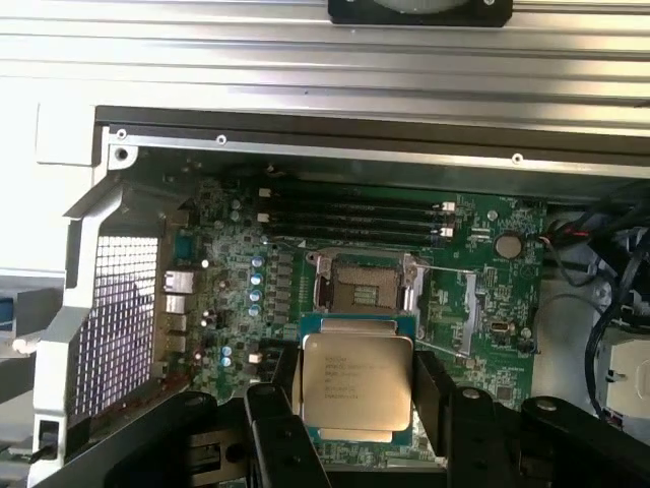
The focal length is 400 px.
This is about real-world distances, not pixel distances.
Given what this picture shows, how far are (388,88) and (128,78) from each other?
0.807 ft

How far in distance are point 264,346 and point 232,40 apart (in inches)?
11.06

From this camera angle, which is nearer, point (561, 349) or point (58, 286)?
point (561, 349)

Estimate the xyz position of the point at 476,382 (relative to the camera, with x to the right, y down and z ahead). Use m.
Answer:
(0.128, 0.113, 0.334)

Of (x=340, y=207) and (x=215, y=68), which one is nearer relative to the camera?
(x=340, y=207)

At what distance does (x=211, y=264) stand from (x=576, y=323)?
317 millimetres

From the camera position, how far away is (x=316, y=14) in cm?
36.4

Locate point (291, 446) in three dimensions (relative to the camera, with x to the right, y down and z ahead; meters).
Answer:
(-0.006, 0.038, 0.076)

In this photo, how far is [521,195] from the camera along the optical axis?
32.7 centimetres

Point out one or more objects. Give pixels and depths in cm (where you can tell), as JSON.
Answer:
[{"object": "cpu", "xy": [355, 386], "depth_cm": 13.6}, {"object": "green motherboard", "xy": [478, 275]}]

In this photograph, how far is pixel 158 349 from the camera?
323 millimetres

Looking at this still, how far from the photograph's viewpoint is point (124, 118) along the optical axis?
19.5 centimetres

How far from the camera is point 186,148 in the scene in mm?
195

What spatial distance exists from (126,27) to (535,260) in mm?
430

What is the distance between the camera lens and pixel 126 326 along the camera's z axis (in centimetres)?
26.9

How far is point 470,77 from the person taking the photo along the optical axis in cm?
35.5

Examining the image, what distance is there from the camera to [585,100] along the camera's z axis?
0.35m

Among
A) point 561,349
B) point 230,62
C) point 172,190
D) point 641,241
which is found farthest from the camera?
point 230,62
